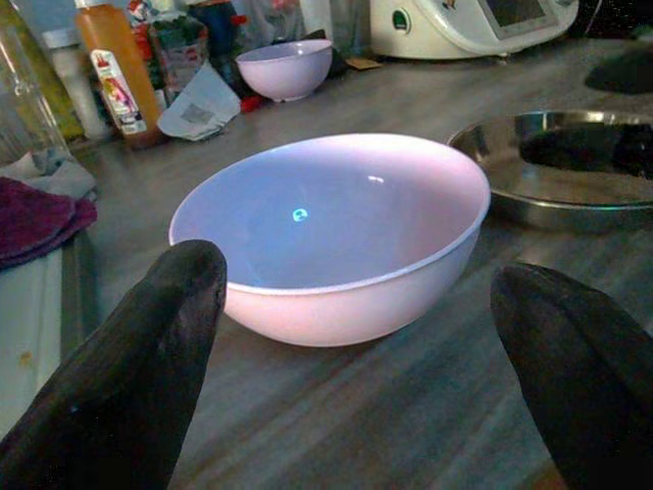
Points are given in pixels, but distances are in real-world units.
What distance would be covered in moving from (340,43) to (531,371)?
2.452 ft

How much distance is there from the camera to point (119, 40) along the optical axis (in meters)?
0.441

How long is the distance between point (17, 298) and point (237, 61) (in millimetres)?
428

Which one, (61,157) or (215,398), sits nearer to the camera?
(215,398)

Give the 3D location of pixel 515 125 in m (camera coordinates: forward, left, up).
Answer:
(0.313, -0.141, 0.091)

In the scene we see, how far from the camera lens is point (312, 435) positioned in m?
0.156

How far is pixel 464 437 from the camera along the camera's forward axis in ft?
0.482

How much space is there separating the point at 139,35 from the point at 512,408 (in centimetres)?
55.0

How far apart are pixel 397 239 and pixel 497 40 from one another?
481mm

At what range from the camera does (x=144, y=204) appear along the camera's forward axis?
36.5 centimetres

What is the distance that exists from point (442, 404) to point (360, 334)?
0.138 feet

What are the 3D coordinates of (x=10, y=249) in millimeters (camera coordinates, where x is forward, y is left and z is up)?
(264, 205, -3)

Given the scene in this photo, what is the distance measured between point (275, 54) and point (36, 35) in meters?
0.305

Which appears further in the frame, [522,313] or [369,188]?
[369,188]

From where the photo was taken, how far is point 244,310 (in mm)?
153

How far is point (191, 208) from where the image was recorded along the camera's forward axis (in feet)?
0.656

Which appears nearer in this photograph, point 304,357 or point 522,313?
point 522,313

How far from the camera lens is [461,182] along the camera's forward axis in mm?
198

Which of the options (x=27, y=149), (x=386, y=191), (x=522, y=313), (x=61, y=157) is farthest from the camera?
(x=27, y=149)

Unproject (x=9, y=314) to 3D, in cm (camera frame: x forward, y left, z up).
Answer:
(21.8, 17.0, -3.7)

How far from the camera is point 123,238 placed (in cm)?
31.7

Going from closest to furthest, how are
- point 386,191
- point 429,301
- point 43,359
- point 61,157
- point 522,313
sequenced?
point 522,313 → point 429,301 → point 43,359 → point 386,191 → point 61,157

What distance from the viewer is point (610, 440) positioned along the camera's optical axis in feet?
0.204
